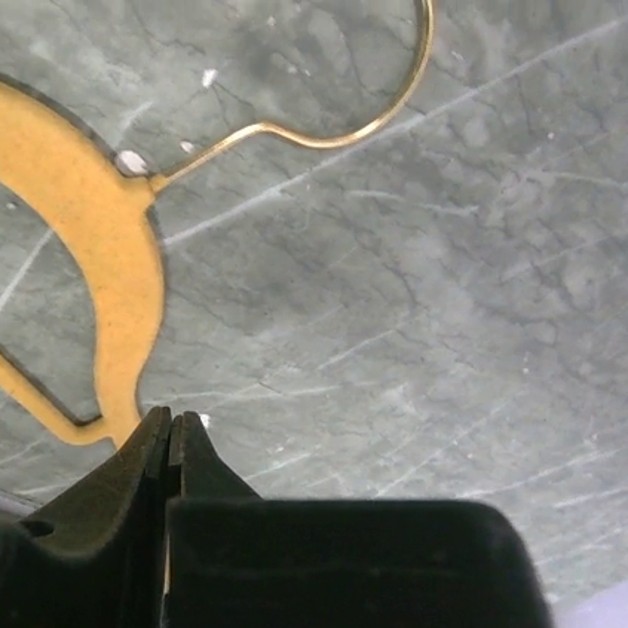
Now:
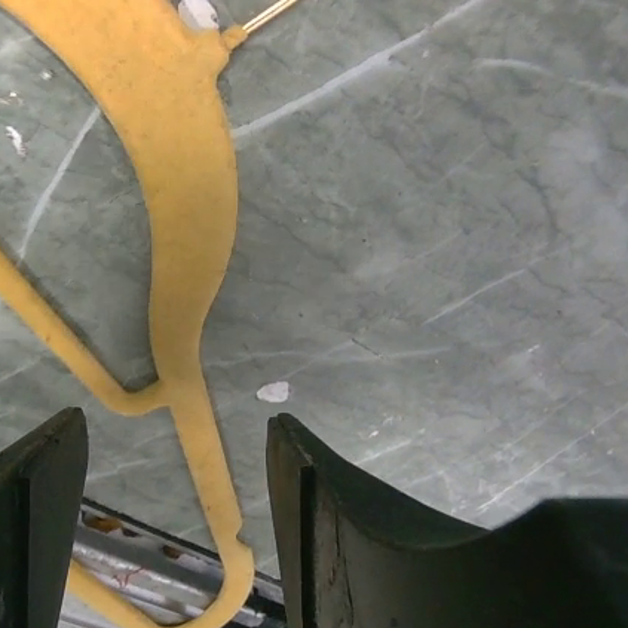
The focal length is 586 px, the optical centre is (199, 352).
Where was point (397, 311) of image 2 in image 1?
[293, 361]
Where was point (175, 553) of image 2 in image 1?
hidden
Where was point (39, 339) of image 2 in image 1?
[3, 389]
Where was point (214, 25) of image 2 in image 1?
[144, 172]
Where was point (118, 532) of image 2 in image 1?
hidden
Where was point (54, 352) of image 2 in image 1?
[15, 399]
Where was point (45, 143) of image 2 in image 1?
[9, 252]
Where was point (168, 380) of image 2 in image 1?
[110, 417]
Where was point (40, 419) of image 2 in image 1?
[4, 447]
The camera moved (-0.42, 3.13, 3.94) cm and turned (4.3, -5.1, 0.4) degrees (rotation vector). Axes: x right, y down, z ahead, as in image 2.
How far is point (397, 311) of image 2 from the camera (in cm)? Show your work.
In image 1: (293, 361)
Lens distortion: small
Without the rotation = (293, 361) rotated by (-4.3, 5.1, -0.4) degrees = (348, 405)
Parallax in y = 405 - 311 = 94 px
Pixels from centre = 405 - 352 = 53 px
Depth = (focal length * move down - pixels from centre * move ahead) / parallax = (586 * 3.13 - 53 * 3.94) / 94 = (1834.18 - 208.82) / 94 = 1625.36 / 94 = 17.3 cm
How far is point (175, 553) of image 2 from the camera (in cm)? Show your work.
In image 1: hidden, so can't triangulate
Estimated depth ≈ 23.0 cm
